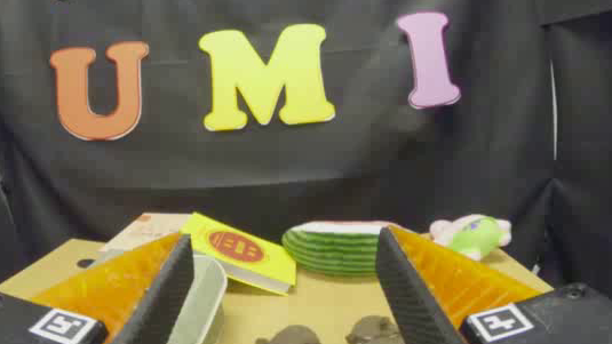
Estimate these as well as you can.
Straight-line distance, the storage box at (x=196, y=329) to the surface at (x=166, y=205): 0.610 metres.
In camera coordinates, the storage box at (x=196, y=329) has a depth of 0.485 metres.
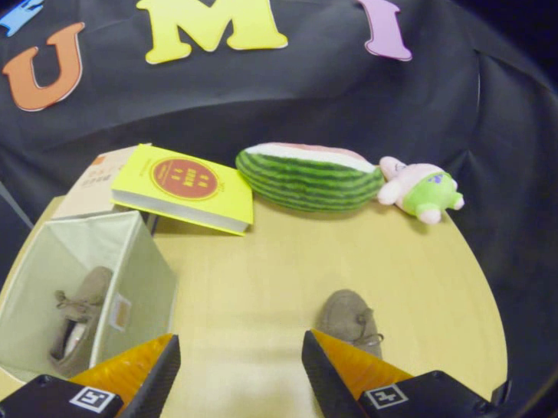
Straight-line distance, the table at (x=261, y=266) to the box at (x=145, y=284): 0.202 metres.
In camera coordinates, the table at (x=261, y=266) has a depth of 0.414 metres.
